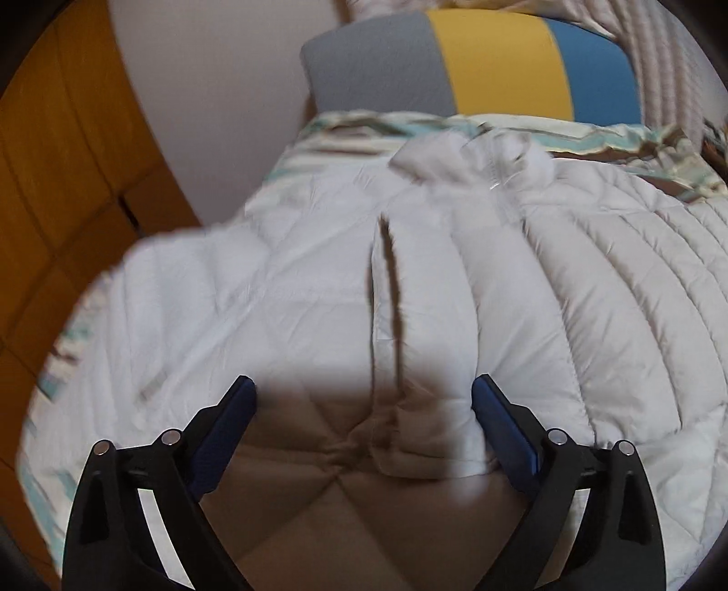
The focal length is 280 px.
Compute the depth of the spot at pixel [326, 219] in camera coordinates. From where the picture was taken, the spot at pixel [326, 219] is about 20.5 centimeters away.
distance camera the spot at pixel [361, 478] The spot at pixel [361, 478] has a depth from the camera of 9.0 centimeters.
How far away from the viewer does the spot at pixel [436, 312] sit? The distance from the camera to the spot at pixel [436, 312] is 11.2 centimeters.
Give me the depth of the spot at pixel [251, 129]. In this image, the depth of the spot at pixel [251, 129] is roughly 99.0 centimeters.
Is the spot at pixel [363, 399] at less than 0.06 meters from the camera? no
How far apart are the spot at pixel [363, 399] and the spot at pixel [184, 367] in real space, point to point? The 3D distance between the spot at pixel [363, 399] and the spot at pixel [184, 367] comes to 10.9 centimeters.
